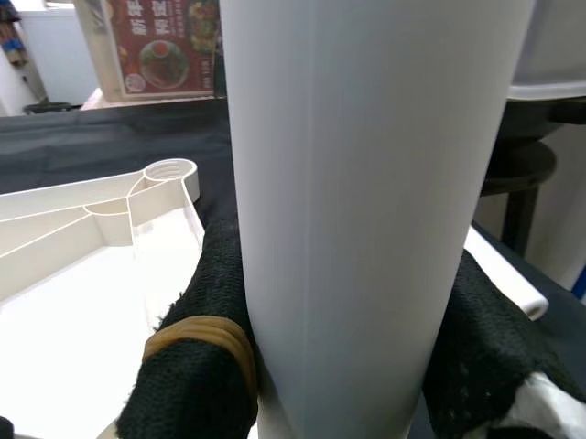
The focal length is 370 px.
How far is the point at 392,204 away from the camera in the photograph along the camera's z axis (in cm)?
5.5

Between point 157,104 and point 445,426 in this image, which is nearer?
point 445,426

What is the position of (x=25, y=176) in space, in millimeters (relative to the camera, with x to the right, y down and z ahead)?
(-319, -46, 436)

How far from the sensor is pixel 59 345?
22.7cm

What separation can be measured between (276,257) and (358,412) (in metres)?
0.030

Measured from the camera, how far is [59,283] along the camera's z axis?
0.910ft

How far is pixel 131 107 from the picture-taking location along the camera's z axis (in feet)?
2.251

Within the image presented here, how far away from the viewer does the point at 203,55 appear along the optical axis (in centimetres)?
71.6

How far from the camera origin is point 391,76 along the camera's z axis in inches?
1.89

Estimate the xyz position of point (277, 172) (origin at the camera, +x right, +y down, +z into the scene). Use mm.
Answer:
(-3, -7, 57)

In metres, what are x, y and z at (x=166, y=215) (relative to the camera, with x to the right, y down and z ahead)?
(-0.121, 0.000, 0.348)

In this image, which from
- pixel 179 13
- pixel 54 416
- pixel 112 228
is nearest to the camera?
pixel 54 416

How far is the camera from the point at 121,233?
31.3 centimetres

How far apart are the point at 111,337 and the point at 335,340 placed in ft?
0.722

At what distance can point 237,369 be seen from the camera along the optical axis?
5.5 centimetres

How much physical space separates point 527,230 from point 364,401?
2.239 ft

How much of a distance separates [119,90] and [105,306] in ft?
2.006

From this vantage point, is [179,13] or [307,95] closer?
[307,95]

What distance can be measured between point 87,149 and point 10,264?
27.8 centimetres

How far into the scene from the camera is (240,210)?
0.194ft

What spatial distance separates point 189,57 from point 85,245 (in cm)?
52.9

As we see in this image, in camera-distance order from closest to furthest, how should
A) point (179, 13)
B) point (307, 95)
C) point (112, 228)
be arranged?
1. point (307, 95)
2. point (112, 228)
3. point (179, 13)
